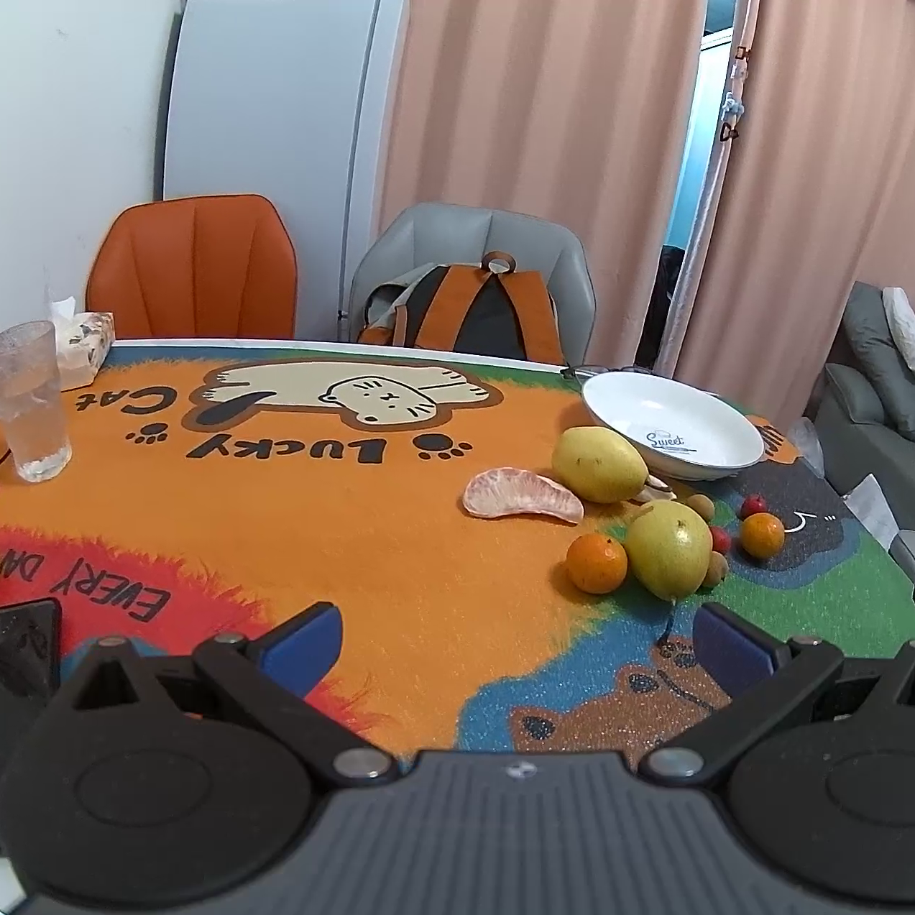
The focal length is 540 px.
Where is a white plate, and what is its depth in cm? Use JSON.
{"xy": [690, 436], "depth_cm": 58.7}
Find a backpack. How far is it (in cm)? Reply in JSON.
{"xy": [466, 310], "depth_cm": 90.4}
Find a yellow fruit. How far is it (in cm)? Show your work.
Pixel: (598, 465)
Edge pixels: (559, 439), (639, 492)
Apparent size = sqrt((639 - 559)**2 + (492 - 439)**2) = 96 px
Actual size ~ 7.8 cm
Distance = focal length * actual size / apparent size = 540 * 7.8 / 96 = 43.9 cm
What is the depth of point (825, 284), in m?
1.786
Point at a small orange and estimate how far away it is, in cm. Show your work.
Pixel: (594, 563)
Edge pixels: (567, 552), (625, 574)
Apparent size = sqrt((625 - 567)**2 + (574 - 552)**2) = 62 px
Actual size ~ 4.2 cm
Distance = focal length * actual size / apparent size = 540 * 4.2 / 62 = 36.6 cm
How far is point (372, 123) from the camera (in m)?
0.965
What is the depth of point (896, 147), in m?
1.451
